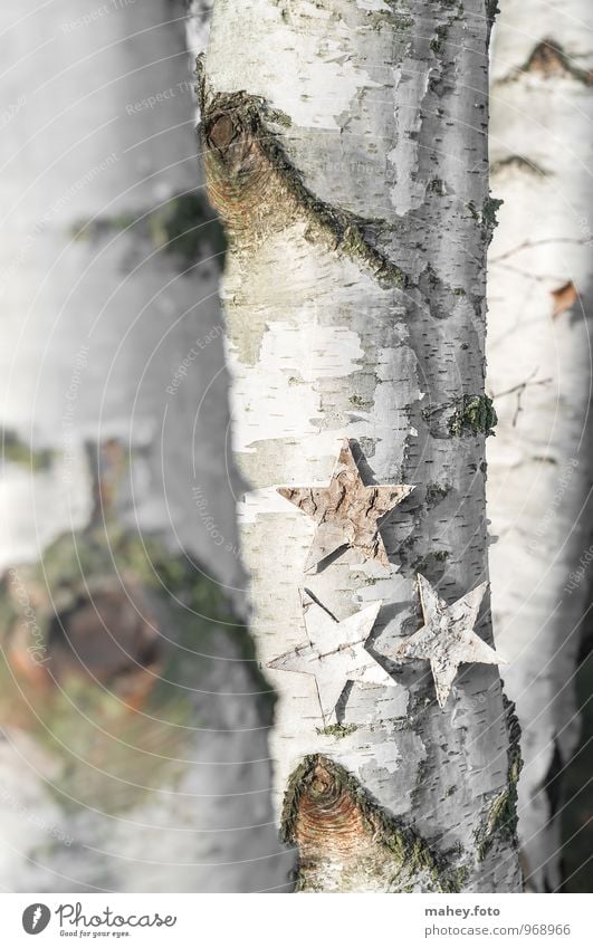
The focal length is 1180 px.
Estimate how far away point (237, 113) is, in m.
0.687
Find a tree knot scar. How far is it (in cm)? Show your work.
Pixel: (275, 184)
Endpoints: (203, 120), (402, 287)
Size in pixels = √((402 - 203)² + (287 - 120)²) = 260 px
Physical size ≈ 15.2 cm
Depth = focal length · physical size / size in pixels = 1180 · 15.2 / 260 = 69.0 cm
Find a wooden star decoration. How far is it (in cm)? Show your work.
Pixel: (447, 637)
Endpoints: (440, 706), (452, 603)
Size in pixels = √((452 - 440)² + (706 - 603)²) = 104 px
Physical size ≈ 6.4 cm
Depth = focal length · physical size / size in pixels = 1180 · 6.4 / 104 = 72.6 cm
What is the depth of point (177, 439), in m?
0.817
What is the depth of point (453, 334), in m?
0.724
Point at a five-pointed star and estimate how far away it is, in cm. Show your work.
Pixel: (346, 511)
Endpoints: (317, 525), (410, 485)
Size in pixels = √((410 - 317)² + (525 - 485)²) = 101 px
Physical size ≈ 6.0 cm
Depth = focal length · physical size / size in pixels = 1180 · 6.0 / 101 = 70.1 cm
